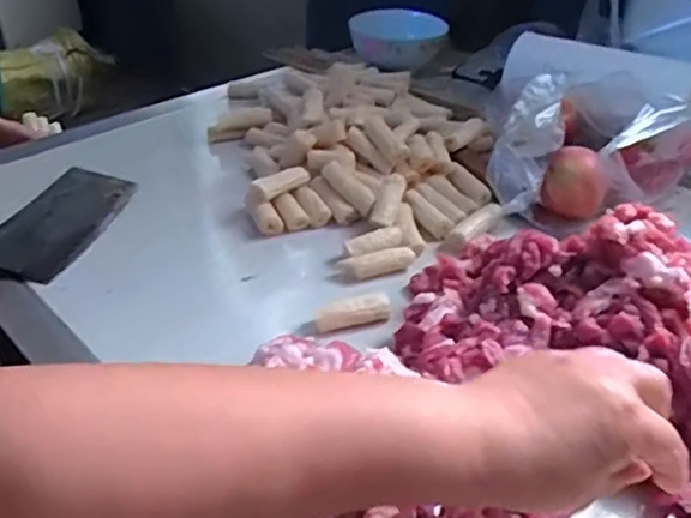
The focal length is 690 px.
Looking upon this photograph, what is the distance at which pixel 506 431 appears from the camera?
0.309m

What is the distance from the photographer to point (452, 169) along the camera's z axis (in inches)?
27.81

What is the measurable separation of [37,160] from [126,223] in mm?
157

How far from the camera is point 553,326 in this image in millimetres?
463

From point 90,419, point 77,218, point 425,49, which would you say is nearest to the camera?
point 90,419

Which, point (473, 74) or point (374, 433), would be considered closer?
point (374, 433)

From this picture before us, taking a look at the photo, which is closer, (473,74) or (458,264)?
(458,264)

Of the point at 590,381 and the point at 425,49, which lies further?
the point at 425,49

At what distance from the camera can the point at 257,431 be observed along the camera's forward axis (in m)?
0.273

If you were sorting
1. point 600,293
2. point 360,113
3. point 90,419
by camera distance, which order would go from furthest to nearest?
point 360,113 → point 600,293 → point 90,419

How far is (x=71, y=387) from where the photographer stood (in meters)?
0.253

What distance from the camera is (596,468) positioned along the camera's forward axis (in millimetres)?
318

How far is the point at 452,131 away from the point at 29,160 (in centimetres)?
45.2

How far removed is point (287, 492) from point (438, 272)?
29.4 cm

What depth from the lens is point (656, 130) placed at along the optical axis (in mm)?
585

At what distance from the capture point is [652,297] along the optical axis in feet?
1.478

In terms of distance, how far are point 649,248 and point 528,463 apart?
8.60 inches

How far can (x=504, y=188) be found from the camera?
64.2cm

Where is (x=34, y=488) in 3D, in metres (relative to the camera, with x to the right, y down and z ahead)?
(-0.107, 0.079, 0.238)

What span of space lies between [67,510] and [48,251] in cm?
39.2

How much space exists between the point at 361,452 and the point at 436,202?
0.406 meters

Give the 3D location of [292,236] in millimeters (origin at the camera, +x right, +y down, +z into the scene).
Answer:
(-49, -21, 640)

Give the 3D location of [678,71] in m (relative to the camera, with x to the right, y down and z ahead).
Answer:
(0.358, -0.202, 0.742)
